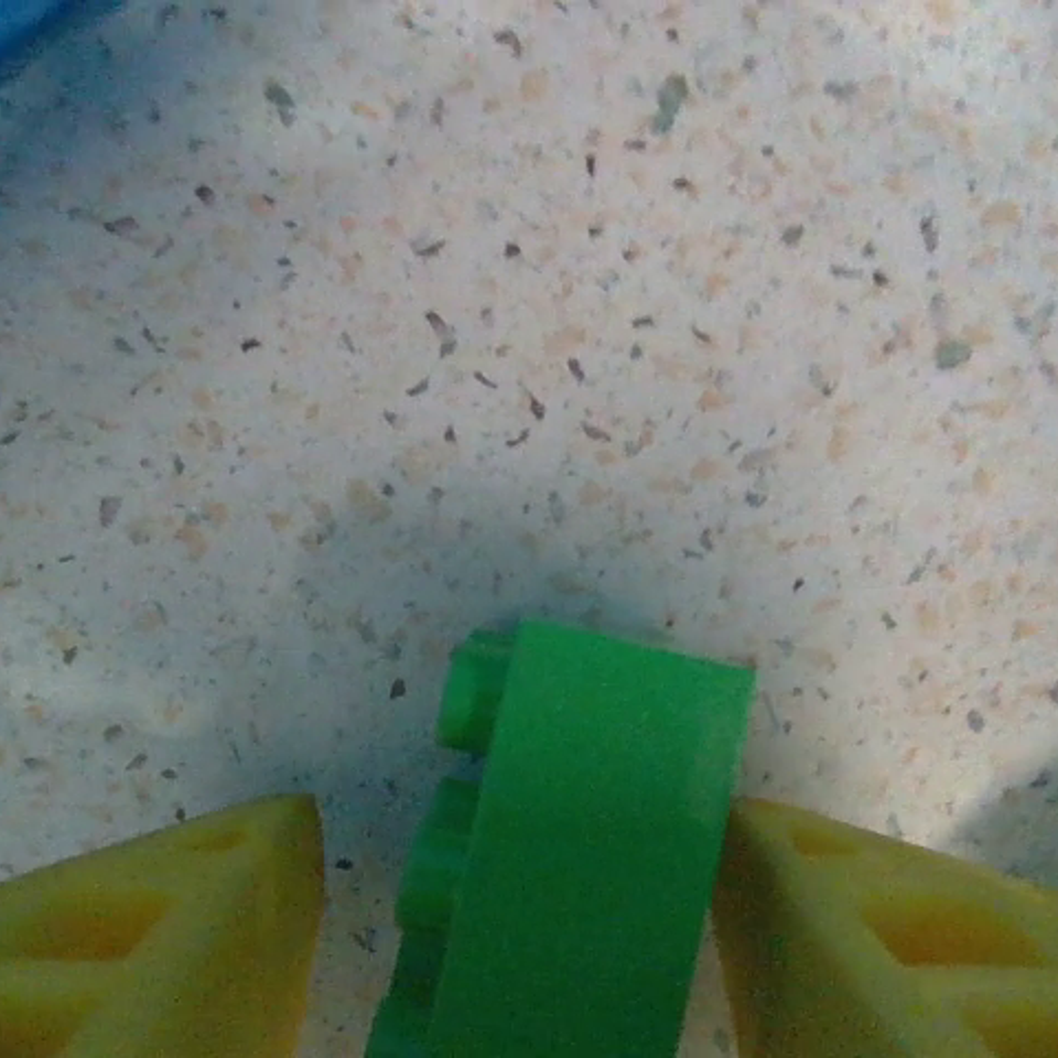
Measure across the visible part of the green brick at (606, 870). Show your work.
Real size ≈ 2.4 cm
Edges: (420, 831), (711, 892)
Apparent size = √((711 − 420)² + (892 − 831)²) = 297 px
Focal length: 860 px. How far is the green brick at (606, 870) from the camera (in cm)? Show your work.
Depth = focal length × real size ÷ apparent size = 860 × 2.4 ÷ 297 = 6.9 cm
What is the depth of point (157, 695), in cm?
10.0
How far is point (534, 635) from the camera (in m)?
0.067
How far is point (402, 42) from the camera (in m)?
0.103
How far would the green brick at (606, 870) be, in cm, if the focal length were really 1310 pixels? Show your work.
Depth = focal length × real size ÷ apparent size = 1310 × 2.4 ÷ 297 = 10.6 cm
